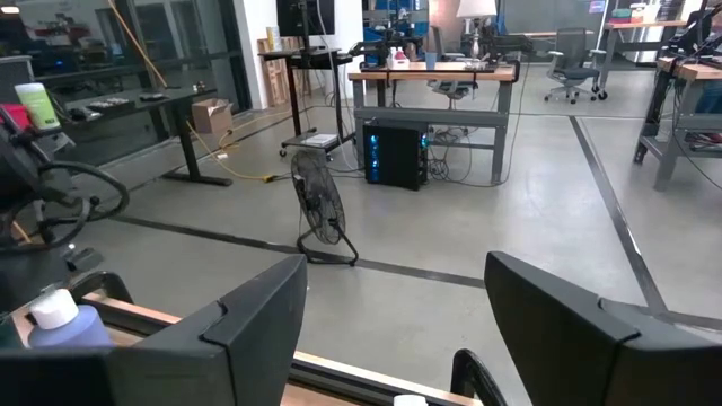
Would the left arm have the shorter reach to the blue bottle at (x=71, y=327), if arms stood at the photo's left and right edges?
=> Yes
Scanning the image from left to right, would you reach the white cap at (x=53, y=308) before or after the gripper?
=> Before
